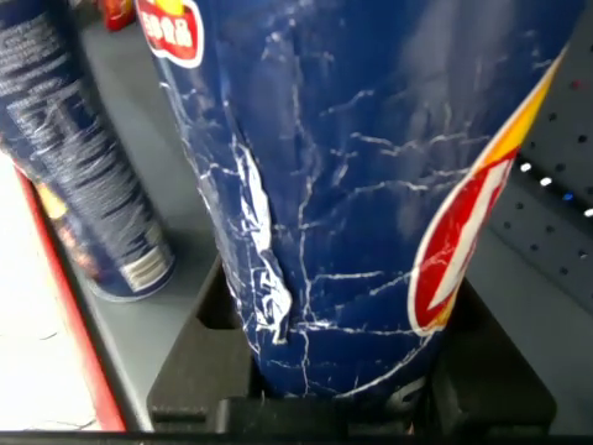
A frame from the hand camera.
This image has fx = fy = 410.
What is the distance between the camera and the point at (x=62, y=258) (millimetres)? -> Around 316 mm.
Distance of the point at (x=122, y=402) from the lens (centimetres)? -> The depth is 25.3 cm.
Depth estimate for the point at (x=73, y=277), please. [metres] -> That's 0.307 m.
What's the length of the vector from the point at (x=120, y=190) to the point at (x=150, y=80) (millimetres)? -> Close to 231 mm.
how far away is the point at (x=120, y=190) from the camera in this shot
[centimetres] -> It's about 22.5 cm away.
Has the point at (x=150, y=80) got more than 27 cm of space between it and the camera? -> Yes
